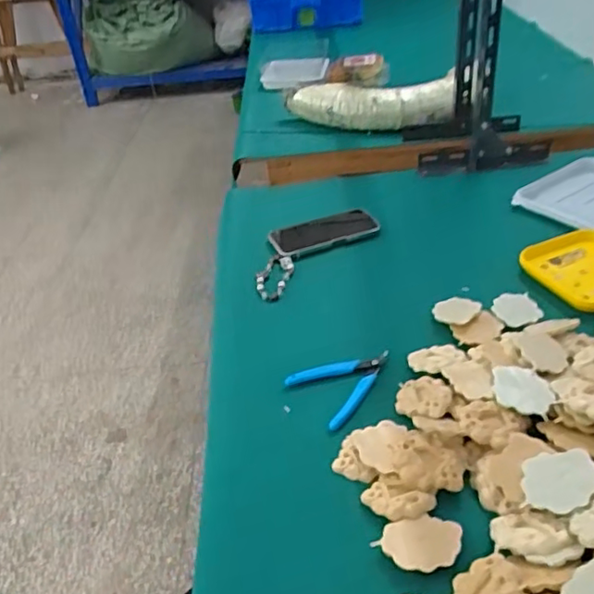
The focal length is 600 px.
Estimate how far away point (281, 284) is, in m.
0.872
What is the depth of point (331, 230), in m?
0.959
